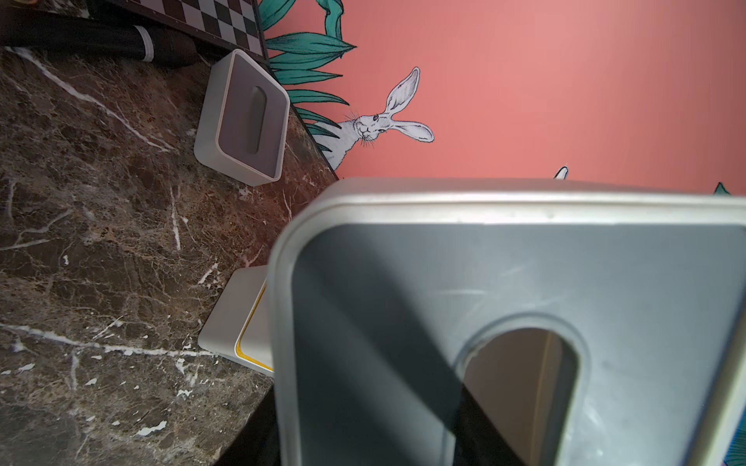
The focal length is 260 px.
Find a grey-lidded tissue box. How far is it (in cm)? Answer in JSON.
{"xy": [239, 143], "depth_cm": 41.2}
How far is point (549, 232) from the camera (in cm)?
6.3
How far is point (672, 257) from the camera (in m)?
0.065
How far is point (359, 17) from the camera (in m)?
0.488
